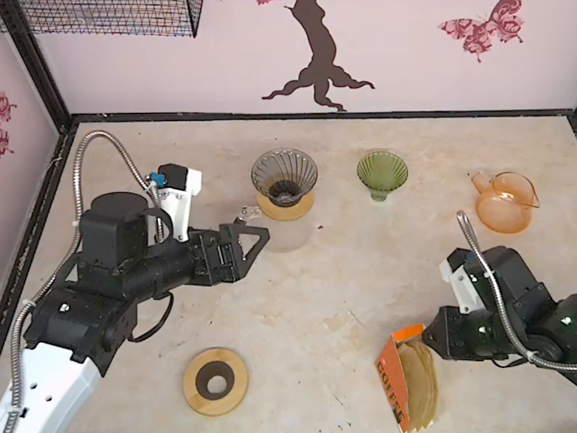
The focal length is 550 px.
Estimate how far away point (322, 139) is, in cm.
120.0
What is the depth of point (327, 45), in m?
1.154
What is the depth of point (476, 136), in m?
1.211
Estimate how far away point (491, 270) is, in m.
0.622
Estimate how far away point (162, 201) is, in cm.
64.6
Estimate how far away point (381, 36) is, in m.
1.138
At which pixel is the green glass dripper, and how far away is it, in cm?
(382, 171), 107.5 cm
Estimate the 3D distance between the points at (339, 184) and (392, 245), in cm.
16.8
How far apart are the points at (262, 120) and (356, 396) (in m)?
0.614
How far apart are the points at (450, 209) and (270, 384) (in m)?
0.483
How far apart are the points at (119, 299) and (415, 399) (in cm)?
48.0
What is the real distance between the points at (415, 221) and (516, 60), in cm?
43.3
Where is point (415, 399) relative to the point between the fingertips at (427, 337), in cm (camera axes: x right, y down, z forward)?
-1.9, 8.9, -0.3
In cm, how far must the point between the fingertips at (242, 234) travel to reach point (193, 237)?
10.9
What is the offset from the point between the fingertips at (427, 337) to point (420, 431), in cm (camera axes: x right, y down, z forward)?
-0.9, 14.2, 1.1
